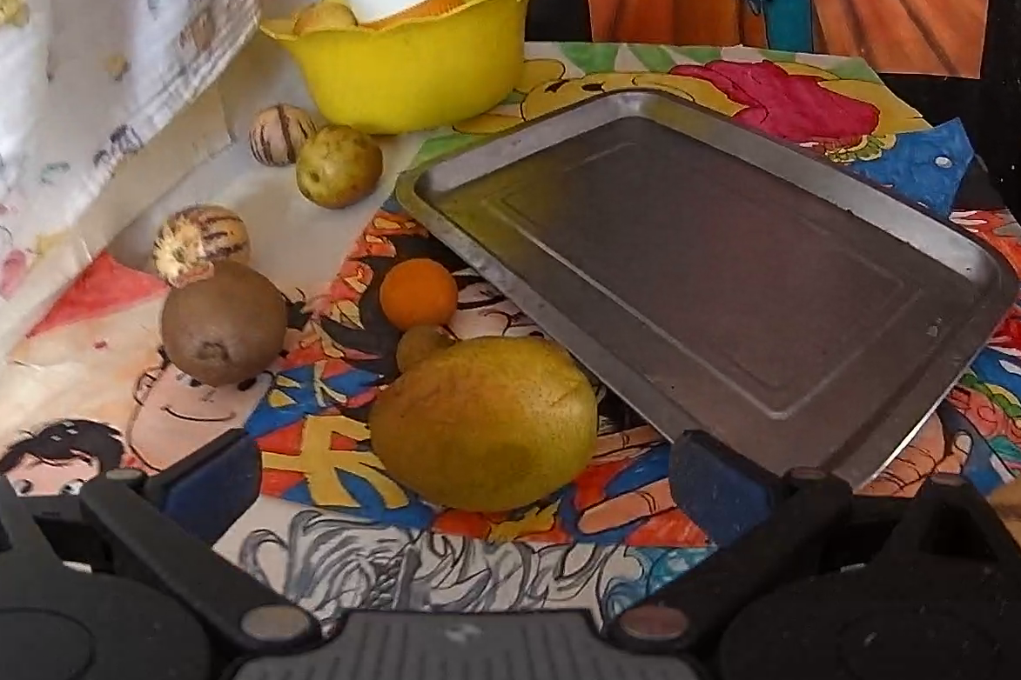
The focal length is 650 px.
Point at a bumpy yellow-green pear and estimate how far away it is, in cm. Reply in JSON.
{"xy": [480, 424], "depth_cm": 17.8}
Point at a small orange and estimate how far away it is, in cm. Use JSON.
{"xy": [418, 290], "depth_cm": 27.3}
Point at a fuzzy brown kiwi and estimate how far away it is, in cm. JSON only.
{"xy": [225, 321], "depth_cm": 24.7}
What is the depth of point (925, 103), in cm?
73.5
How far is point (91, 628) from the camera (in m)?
0.052
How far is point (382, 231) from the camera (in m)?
0.362
